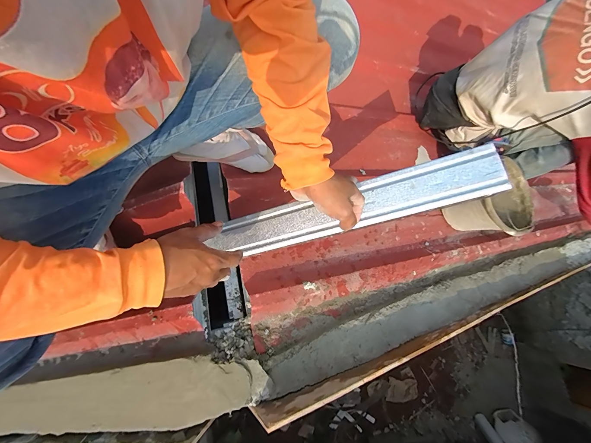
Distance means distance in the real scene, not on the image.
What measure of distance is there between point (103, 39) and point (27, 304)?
215mm

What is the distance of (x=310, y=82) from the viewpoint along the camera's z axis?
0.295 m

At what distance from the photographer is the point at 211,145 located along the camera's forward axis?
555mm

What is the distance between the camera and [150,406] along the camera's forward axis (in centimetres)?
45.4

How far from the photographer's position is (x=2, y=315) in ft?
0.665

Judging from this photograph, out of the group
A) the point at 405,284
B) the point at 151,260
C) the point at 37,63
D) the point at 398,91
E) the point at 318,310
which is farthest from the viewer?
the point at 398,91

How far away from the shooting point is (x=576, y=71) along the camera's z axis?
567 mm

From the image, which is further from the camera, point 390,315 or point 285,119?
point 390,315

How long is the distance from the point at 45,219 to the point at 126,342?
1.153ft

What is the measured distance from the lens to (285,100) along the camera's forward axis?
11.51 inches

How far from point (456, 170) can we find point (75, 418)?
2.727 ft

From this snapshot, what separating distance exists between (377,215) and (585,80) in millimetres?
603

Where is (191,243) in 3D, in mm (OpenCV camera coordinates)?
(-122, 26, 300)

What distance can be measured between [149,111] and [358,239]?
0.558 m

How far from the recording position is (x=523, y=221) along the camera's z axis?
80.9 centimetres

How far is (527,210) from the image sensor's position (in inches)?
32.21

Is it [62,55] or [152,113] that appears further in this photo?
[152,113]

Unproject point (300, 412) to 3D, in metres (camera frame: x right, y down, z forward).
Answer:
(0.007, 0.306, 0.411)

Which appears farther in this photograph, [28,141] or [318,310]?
[318,310]

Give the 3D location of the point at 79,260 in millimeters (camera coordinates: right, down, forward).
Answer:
(-197, 36, 234)

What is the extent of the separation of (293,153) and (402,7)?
1.781m

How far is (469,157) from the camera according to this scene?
1.277ft

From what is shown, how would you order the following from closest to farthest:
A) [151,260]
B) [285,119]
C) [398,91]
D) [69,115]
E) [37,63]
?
[37,63]
[69,115]
[151,260]
[285,119]
[398,91]
